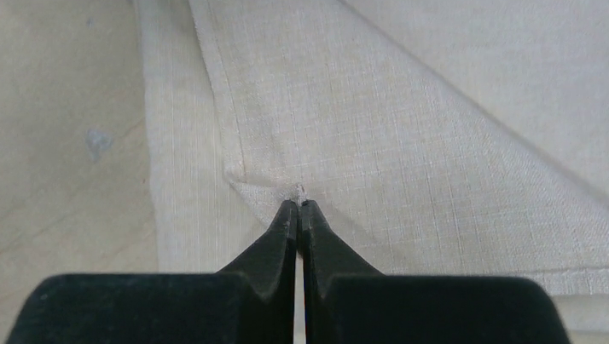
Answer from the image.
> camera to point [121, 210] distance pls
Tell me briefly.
Approximately 203 mm.
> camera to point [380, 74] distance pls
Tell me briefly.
Approximately 177 mm.
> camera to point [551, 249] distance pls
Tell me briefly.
Approximately 168 mm.
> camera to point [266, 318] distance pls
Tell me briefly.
Approximately 48 mm.
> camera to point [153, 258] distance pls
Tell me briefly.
Approximately 202 mm.
